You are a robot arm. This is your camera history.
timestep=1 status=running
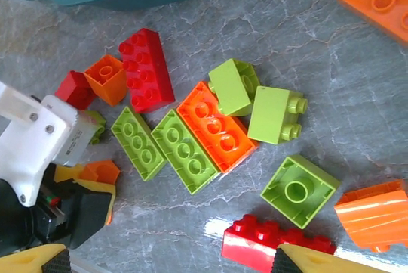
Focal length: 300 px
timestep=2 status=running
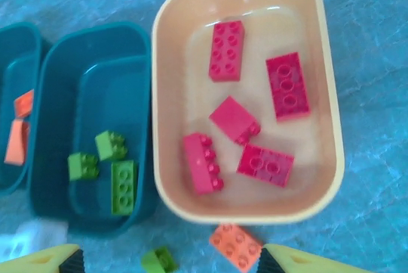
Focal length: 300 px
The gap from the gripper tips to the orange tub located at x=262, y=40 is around 0.298 metres.
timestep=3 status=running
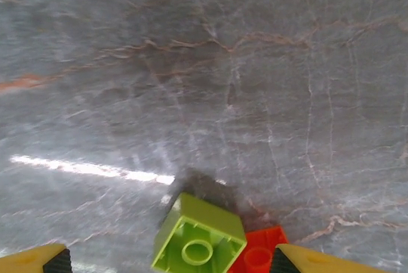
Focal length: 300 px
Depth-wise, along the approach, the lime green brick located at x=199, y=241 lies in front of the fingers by 0.028 metres.
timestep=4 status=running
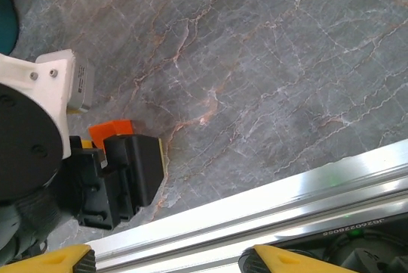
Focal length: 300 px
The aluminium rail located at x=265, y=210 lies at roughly 0.260 metres from the camera.
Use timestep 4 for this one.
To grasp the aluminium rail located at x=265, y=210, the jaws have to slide right.
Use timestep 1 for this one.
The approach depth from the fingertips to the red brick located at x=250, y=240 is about 0.073 metres.
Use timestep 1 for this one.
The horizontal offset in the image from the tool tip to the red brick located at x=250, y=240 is 0.050 metres right.
